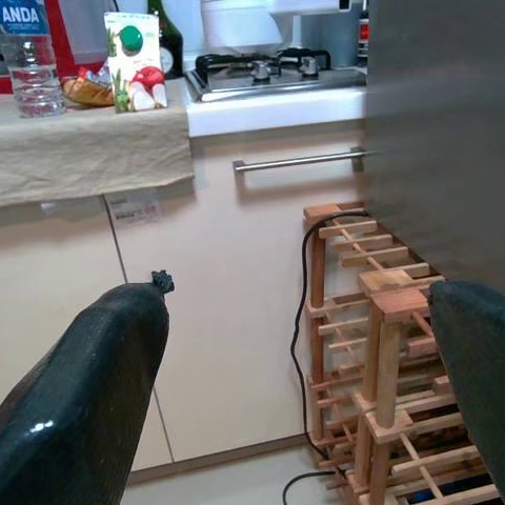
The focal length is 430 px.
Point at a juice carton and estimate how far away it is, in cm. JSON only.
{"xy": [132, 62], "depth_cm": 53.7}
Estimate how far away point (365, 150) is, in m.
0.609
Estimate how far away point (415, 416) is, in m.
0.522
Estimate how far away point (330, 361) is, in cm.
79.6
